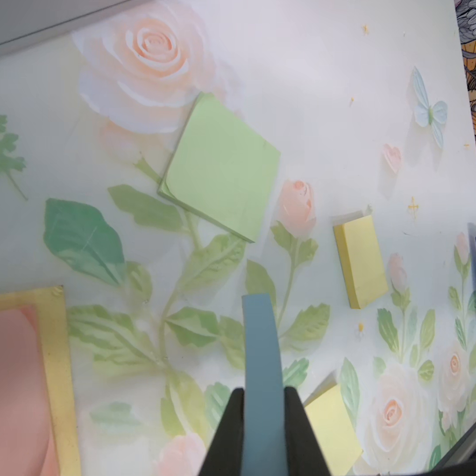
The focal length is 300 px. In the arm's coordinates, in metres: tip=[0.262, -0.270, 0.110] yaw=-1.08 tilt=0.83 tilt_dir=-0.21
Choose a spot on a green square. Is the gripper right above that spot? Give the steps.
Green square: pixel (218, 180)
Where the gripper would land: (166, 345)
Gap right in the picture ≈ 0.034 m
Gap up in the picture ≈ 0.104 m
Picture right, in the arm's axes = (cos(yaw), sin(yaw)) = (cos(-1.08), sin(-1.08)) = (0.471, -0.882)
Picture up, in the arm's axes = (-sin(yaw), cos(yaw)) = (0.882, 0.471)
Move = gap right × picture right + gap up × picture up = 0.034 × (0.471, -0.882) + 0.104 × (0.882, 0.471) = (0.108, 0.019) m
Goal = tip + move = (0.262, -0.270) + (0.108, 0.019) = (0.370, -0.251) m
Distance to move = √(0.108² + 0.019²) = 0.110 m
Lined up (within 0.02 m)? 0.110 ≥ 0.02, so no
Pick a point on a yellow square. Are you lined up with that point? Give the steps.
Yellow square: pixel (360, 253)
Where the gripper would land: (166, 345)
Gap right in the picture ≈ 0.184 m
Gap up in the picture ≈ 0.060 m
Picture right, in the arm's axes = (cos(yaw), sin(yaw)) = (cos(-1.08), sin(-1.08)) = (0.471, -0.882)
Picture up, in the arm's axes = (-sin(yaw), cos(yaw)) = (0.882, 0.471)
Move = gap right × picture right + gap up × picture up = 0.184 × (0.471, -0.882) + 0.060 × (0.882, 0.471) = (0.140, -0.134) m
Goal = tip + move = (0.262, -0.270) + (0.140, -0.134) = (0.402, -0.404) m
Distance to move = √(0.140² + (-0.134)²) = 0.194 m
Lined up (within 0.02 m)? 0.194 ≥ 0.02, so no
